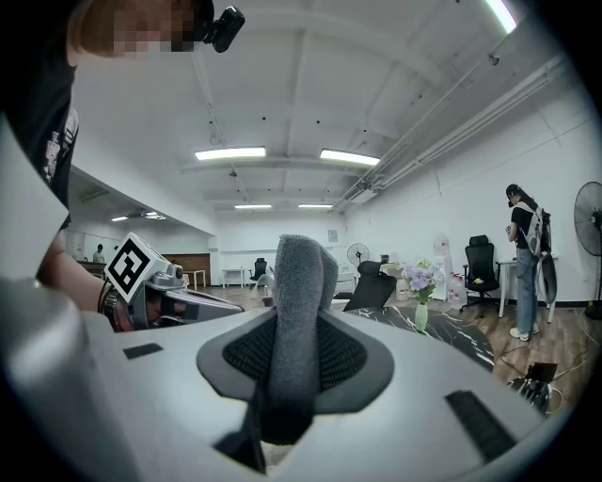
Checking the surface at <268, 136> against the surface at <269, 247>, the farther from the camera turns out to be the surface at <269, 247>.
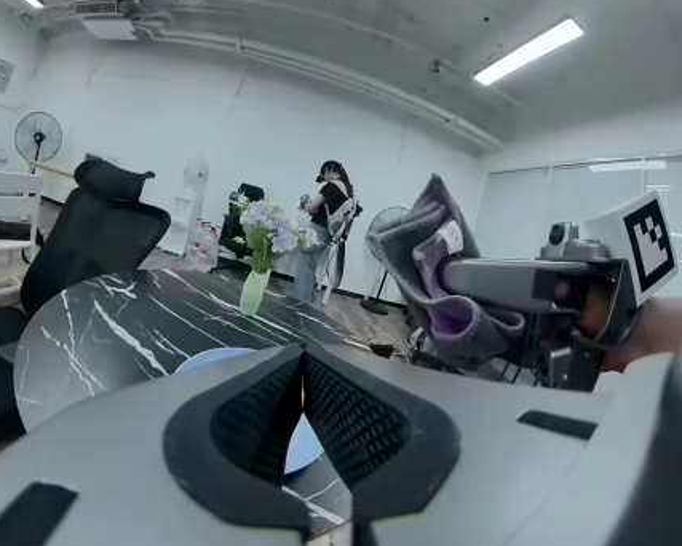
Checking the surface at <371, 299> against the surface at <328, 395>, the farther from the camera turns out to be the surface at <371, 299>.
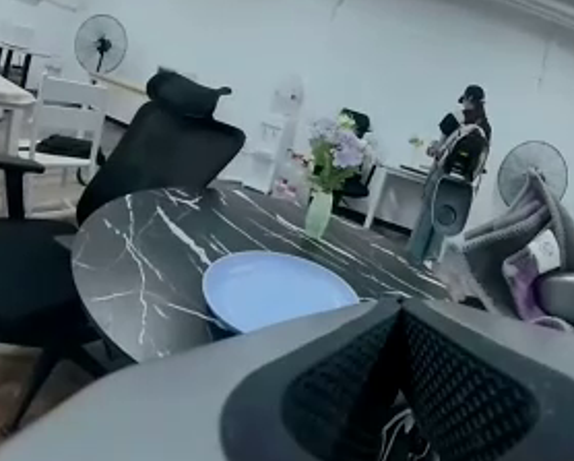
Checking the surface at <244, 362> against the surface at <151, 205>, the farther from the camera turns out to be the surface at <151, 205>.
